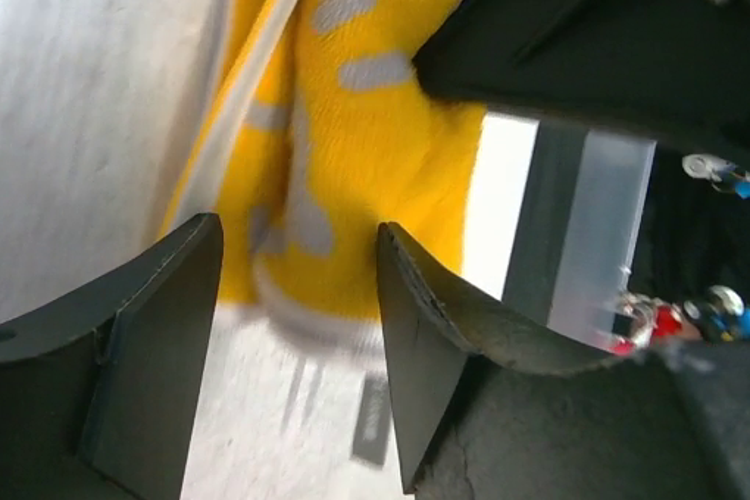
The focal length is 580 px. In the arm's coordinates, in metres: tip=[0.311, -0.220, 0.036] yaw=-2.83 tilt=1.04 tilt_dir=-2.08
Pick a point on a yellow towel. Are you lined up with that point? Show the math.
Yellow towel: at (322, 144)
Where the gripper would land if lowered straight down: (295, 232)
Error right in the picture ≈ 0.007 m
Error up in the picture ≈ 0.022 m
Picture right, in the arm's axes = (cos(yaw), sin(yaw)) = (cos(-2.83), sin(-2.83)) = (-0.952, -0.307)
Picture up, in the arm's axes = (-sin(yaw), cos(yaw)) = (0.307, -0.952)
Move = error right · picture right + error up · picture up = 0.007 · (-0.952, -0.307) + 0.022 · (0.307, -0.952) = (0.000, -0.023) m
Target = tip + move = (0.311, -0.220) + (0.000, -0.023) = (0.311, -0.243) m
Length of the move = √(0.000² + (-0.023)²) = 0.023 m
Lined up (within 0.02 m)? 0.023 ≥ 0.02, so no
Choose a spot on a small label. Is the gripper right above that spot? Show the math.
Small label: at (371, 437)
Where the gripper would land if lowered straight down: (295, 232)
Error right in the picture ≈ 0.083 m
Error up in the picture ≈ -0.132 m
Picture right, in the arm's axes = (cos(yaw), sin(yaw)) = (cos(-2.83), sin(-2.83)) = (-0.952, -0.307)
Picture up, in the arm's axes = (-sin(yaw), cos(yaw)) = (0.307, -0.952)
Move = error right · picture right + error up · picture up = 0.083 · (-0.952, -0.307) + (-0.132) · (0.307, -0.952) = (-0.120, 0.100) m
Target = tip + move = (0.311, -0.220) + (-0.120, 0.100) = (0.191, -0.120) m
Length of the move = √((-0.120)² + 0.100²) = 0.156 m
Lined up (within 0.02 m)? 0.156 ≥ 0.02, so no
